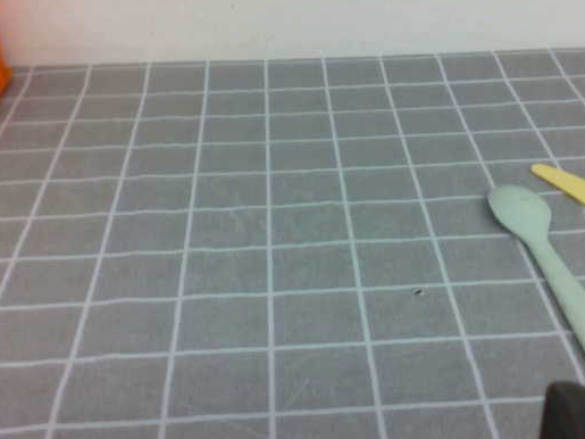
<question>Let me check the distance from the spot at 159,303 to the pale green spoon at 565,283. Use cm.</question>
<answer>22.5 centimetres</answer>
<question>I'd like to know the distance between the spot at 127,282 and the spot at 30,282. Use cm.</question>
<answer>5.3 centimetres</answer>
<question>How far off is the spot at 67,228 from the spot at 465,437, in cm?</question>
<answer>26.1 centimetres</answer>
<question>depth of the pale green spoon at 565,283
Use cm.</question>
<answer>38.3 centimetres</answer>
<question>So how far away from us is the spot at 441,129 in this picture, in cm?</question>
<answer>51.5 centimetres</answer>
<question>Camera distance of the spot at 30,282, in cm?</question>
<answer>38.8 centimetres</answer>
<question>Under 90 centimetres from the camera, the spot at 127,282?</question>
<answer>yes</answer>
